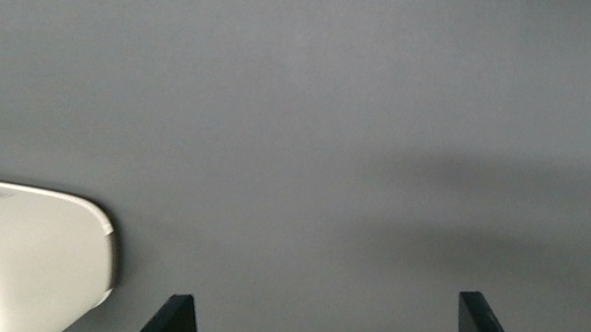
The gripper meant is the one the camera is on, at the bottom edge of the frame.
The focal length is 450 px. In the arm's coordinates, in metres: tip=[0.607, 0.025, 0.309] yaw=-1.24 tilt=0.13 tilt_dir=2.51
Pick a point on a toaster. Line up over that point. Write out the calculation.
Toaster: pixel (42, 261)
Spot straight below the gripper: (379, 163)
Error right in the picture ≈ -0.299 m
Error up in the picture ≈ -0.070 m
Picture right, in the arm's axes = (cos(yaw), sin(yaw)) = (cos(-1.24), sin(-1.24)) = (0.325, -0.946)
Picture up, in the arm's axes = (-sin(yaw), cos(yaw)) = (0.946, 0.325)
Move = error right × picture right + error up × picture up = -0.299 × (0.325, -0.946) + (-0.070) × (0.946, 0.325) = (-0.163, 0.260) m
New position = tip + move = (0.607, 0.025) + (-0.163, 0.260) = (0.444, 0.285) m
Distance to move = √((-0.163)² + 0.260²) = 0.307 m
Lined up before moving (within 0.02 m)? 0.307 ≥ 0.02, so no
